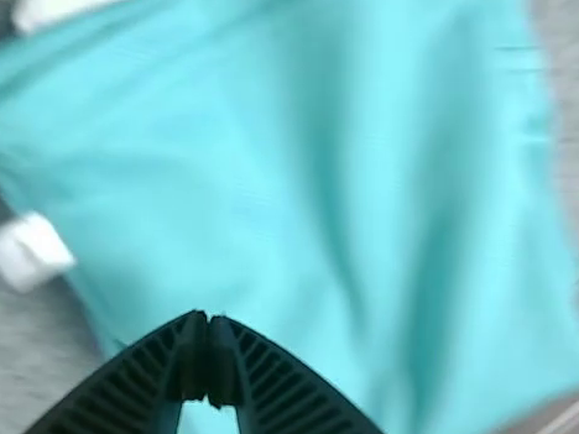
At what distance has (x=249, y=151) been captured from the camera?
8.03 inches

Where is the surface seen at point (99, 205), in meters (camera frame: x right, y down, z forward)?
(-0.064, -0.004, 0.186)

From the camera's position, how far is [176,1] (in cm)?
19.0

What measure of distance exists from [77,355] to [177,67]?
0.133 m

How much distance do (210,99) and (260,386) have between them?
121 millimetres

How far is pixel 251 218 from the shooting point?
0.673ft

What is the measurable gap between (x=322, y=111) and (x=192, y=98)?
4.7cm

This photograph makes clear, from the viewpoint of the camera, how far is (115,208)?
0.188 m

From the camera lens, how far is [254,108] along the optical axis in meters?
0.204

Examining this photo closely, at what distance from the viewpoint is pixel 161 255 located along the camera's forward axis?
194mm

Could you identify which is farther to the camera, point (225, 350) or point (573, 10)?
point (573, 10)

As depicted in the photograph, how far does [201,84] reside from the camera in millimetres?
195

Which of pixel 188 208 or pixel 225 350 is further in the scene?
pixel 188 208

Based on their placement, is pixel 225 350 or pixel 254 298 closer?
pixel 225 350

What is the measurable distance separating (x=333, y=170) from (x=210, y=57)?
60mm

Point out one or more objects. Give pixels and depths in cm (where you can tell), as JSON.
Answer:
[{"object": "folded teal shirt", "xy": [283, 179], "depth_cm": 21.0}, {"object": "small white tag", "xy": [27, 249]}]

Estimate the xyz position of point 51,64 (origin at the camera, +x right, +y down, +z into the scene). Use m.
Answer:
(-0.074, -0.047, 0.173)

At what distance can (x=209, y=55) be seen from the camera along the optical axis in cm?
19.6
